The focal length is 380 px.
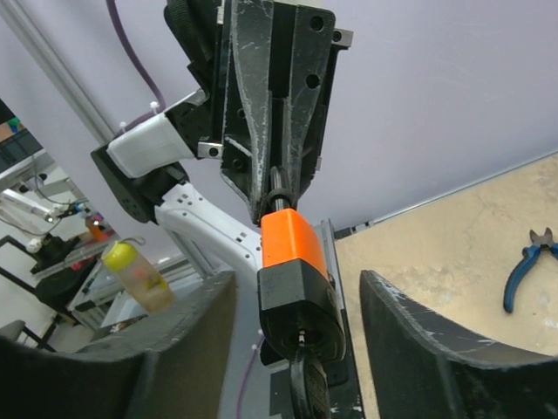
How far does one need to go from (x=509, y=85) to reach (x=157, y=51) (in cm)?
63.0

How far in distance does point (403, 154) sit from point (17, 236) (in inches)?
78.27

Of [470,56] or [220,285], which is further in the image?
[470,56]

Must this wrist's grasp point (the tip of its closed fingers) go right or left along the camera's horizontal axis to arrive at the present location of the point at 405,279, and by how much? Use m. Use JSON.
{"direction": "right", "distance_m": 0.198}

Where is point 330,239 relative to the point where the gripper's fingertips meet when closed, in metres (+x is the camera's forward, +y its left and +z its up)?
(0.621, -0.097, -0.033)

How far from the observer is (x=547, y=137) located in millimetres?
713

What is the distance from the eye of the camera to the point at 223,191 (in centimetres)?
79.2

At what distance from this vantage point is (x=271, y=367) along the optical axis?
1.864 ft

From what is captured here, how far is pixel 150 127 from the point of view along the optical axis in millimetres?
429

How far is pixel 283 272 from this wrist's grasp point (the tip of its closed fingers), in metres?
0.035

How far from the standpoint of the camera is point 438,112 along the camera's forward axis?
0.698 meters

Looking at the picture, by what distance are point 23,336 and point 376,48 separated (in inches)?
92.77

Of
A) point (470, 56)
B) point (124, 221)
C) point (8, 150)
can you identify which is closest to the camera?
point (470, 56)

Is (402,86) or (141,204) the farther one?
(402,86)

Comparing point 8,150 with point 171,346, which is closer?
point 171,346

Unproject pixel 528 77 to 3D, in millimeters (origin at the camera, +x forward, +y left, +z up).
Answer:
(659, -455, 241)

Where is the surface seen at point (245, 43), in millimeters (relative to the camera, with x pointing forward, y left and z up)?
(201, 17, 87)

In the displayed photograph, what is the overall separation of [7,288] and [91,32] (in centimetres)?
251.8

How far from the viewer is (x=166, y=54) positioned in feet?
2.164

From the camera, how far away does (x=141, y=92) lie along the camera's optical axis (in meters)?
0.693

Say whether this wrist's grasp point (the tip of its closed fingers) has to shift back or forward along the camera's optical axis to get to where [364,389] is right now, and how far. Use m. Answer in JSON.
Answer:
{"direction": "back", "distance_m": 0.060}

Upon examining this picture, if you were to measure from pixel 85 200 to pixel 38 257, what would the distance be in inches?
24.89

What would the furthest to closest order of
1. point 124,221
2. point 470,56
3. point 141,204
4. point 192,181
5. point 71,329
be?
point 71,329 > point 124,221 > point 192,181 > point 470,56 > point 141,204

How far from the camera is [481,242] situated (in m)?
0.582

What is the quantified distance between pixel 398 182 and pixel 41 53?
2.221 feet

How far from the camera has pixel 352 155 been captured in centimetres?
74.8

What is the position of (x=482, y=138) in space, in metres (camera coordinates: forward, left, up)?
(0.719, -0.400, 0.140)
